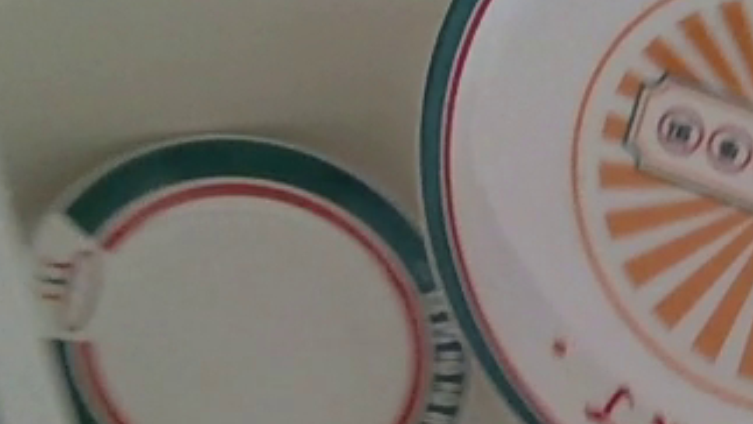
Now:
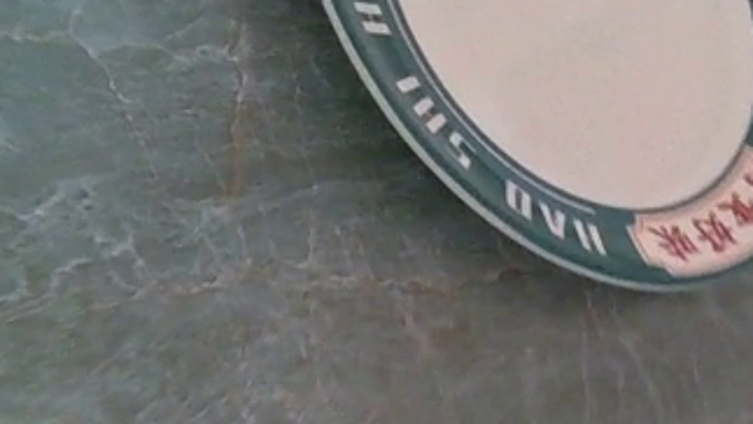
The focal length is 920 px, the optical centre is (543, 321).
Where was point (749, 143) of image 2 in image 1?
out of view
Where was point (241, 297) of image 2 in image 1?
out of view
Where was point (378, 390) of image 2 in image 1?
out of view
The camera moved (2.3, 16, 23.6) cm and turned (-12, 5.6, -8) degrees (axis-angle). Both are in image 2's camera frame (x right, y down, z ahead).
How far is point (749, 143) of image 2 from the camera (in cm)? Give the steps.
Match in image 1: out of view, so can't triangulate
Depth: about 27.8 cm
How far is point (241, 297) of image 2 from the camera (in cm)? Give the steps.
Match in image 1: out of view, so can't triangulate
Depth: about 18.7 cm
